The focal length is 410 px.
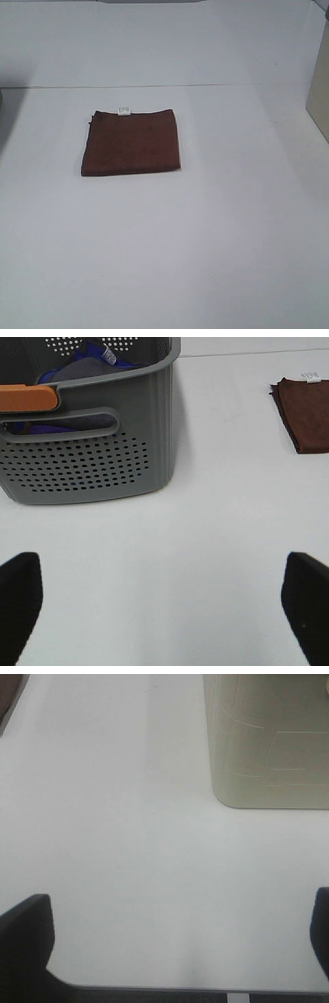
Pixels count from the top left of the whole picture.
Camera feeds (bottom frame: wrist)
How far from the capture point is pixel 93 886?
0.378 metres

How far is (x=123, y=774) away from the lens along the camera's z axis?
1.528 feet

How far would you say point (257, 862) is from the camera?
38.9 cm

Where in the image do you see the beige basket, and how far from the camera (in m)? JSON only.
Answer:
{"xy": [304, 741], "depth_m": 0.332}

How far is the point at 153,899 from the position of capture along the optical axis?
0.368m

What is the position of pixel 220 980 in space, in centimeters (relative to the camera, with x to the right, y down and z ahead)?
(4.4, 11.1, 32.3)

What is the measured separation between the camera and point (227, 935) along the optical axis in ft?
1.133

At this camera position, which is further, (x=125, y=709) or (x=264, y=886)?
(x=125, y=709)

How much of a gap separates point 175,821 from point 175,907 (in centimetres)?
9.8

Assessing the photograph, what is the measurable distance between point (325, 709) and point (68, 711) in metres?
0.343

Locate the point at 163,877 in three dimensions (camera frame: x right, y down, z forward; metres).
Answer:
(-0.001, 0.036, 0.382)

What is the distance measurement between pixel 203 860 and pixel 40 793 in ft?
0.631

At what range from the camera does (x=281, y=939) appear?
1.123 feet

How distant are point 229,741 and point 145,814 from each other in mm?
122

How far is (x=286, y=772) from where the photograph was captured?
368 millimetres

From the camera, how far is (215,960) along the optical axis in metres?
0.333

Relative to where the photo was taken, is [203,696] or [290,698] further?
[203,696]

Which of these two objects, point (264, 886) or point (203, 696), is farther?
point (203, 696)
